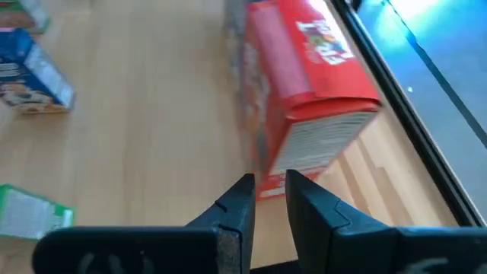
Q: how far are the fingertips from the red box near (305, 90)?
about 4.1 centimetres
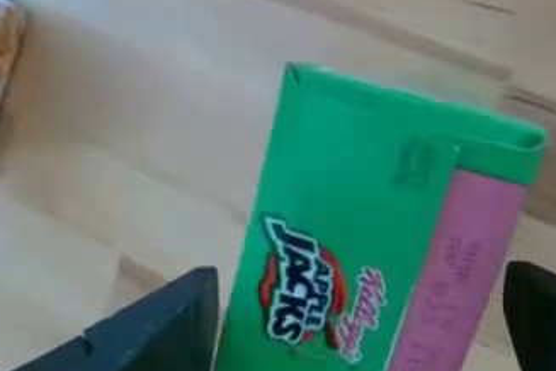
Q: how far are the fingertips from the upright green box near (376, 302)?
about 2.1 centimetres
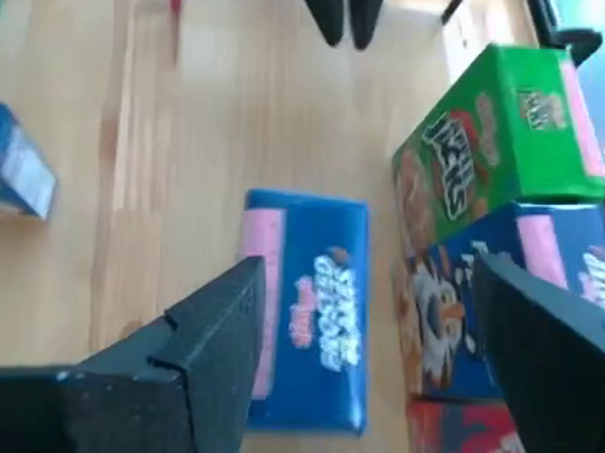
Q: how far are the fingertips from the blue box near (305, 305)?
about 3.7 centimetres
